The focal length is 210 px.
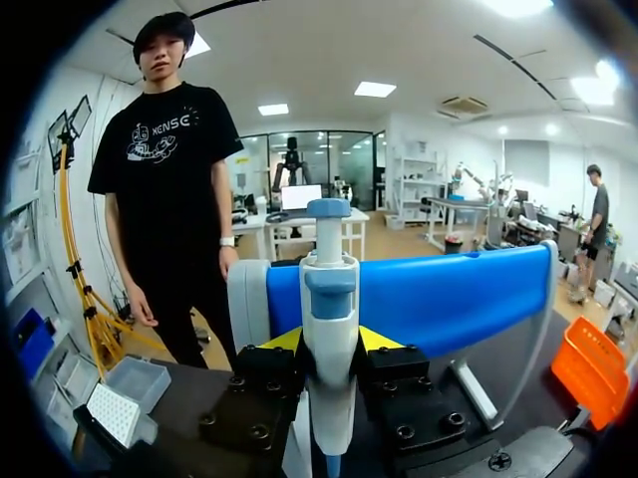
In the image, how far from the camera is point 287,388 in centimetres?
6.6

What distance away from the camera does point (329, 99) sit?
3.38 m

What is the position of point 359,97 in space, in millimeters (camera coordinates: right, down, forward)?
(573, -2879, 3223)

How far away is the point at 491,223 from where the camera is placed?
6.784 feet

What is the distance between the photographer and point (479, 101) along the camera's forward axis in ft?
7.22

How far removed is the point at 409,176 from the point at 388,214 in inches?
38.76

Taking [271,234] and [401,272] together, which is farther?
[271,234]

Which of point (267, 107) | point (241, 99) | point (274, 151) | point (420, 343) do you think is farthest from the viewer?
point (274, 151)

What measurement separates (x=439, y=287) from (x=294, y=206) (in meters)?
1.78

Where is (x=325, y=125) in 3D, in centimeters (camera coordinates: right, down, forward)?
(-9.4, -327.1, 494.2)

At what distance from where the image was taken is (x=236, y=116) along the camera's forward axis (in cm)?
374.1

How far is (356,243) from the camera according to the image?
3306mm

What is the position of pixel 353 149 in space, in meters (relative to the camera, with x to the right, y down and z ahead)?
(0.661, -2.703, 5.291)

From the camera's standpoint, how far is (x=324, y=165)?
5.35m

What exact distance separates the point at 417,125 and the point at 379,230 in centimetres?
259.4

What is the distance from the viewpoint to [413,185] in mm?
4193

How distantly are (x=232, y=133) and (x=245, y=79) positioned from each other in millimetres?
2802

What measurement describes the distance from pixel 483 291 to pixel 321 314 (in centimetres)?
11.8

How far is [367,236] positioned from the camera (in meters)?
3.63

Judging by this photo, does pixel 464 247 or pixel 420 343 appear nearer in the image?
pixel 420 343

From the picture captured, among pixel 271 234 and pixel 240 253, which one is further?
pixel 240 253

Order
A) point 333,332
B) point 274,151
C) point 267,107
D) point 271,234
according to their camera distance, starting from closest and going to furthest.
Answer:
point 333,332 < point 271,234 < point 267,107 < point 274,151

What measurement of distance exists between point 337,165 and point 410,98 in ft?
9.19
